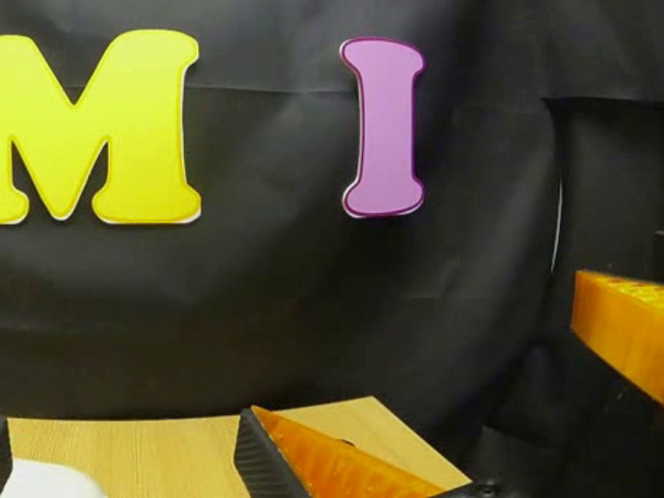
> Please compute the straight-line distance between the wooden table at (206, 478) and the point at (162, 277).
30.1 cm
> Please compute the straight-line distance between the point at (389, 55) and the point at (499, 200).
33.5 cm
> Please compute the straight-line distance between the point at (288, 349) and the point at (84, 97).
49.1 cm
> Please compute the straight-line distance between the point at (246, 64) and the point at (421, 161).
31.3 cm
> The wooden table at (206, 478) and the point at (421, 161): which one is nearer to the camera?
The wooden table at (206, 478)
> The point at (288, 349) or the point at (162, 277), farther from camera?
The point at (288, 349)
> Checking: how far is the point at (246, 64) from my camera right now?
56.6 cm
